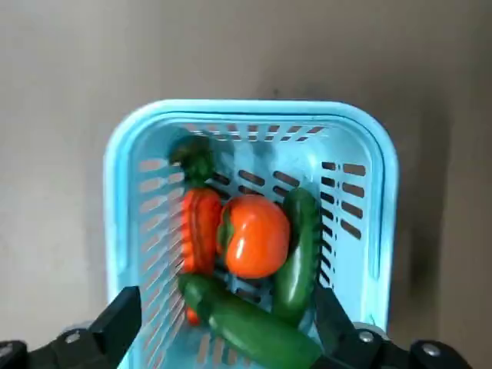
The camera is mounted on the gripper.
### Do we move right or left to line up with the green vegetable located at (x=262, y=337)?
(A) left
(B) right
B

### Which way is the light-blue shopping basket located at (x=328, y=149) from the gripper, left or right?
(A) right
(B) left
A

### Suppose you drive the end effector forward by 10 cm. Would you still come up short of the light-blue shopping basket located at (x=328, y=149)?
(A) Yes
(B) No
A

### Tell the distance of the fingers tips to the tomato located at (x=254, y=231).
(A) 12.9 cm
(B) 5.4 cm
(C) 3.5 cm
(D) 8.4 cm
A

